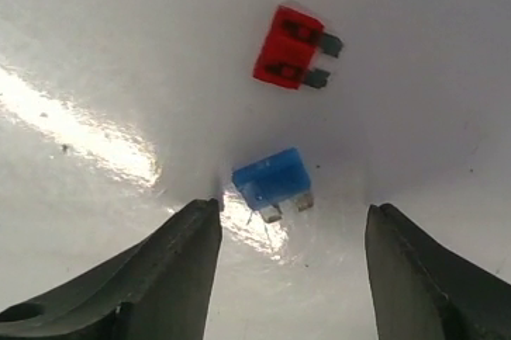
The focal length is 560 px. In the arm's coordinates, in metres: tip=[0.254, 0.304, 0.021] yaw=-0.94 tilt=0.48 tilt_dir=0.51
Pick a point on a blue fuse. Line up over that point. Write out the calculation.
Blue fuse: pixel (278, 179)
Where the gripper would land: (280, 203)
Error right in the image ≈ -0.001 m
Error up in the image ≈ 0.007 m
Image right, in the arm's axes = (cos(yaw), sin(yaw)) = (cos(-0.94), sin(-0.94)) = (0.590, -0.808)
Image up, in the arm's axes = (-sin(yaw), cos(yaw)) = (0.808, 0.590)
Move = error right × image right + error up × image up = -0.001 × (0.590, -0.808) + 0.007 × (0.808, 0.590) = (0.005, 0.005) m
New position = tip + move = (0.254, 0.304) + (0.005, 0.005) = (0.259, 0.309) m
Distance to move = √(0.005² + 0.005²) = 0.007 m
Already lined up (within 0.02 m)? 0.007 < 0.02, so yes
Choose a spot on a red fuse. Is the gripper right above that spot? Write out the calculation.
Red fuse: pixel (296, 34)
Where the gripper would land: (280, 203)
Error right in the image ≈ 0.005 m
Error up in the image ≈ 0.047 m
Image right, in the arm's axes = (cos(yaw), sin(yaw)) = (cos(-0.94), sin(-0.94)) = (0.590, -0.808)
Image up, in the arm's axes = (-sin(yaw), cos(yaw)) = (0.808, 0.590)
Move = error right × image right + error up × image up = 0.005 × (0.590, -0.808) + 0.047 × (0.808, 0.590) = (0.041, 0.024) m
New position = tip + move = (0.254, 0.304) + (0.041, 0.024) = (0.295, 0.328) m
Distance to move = √(0.041² + 0.024²) = 0.048 m
Lined up (within 0.02 m)? 0.048 ≥ 0.02, so no
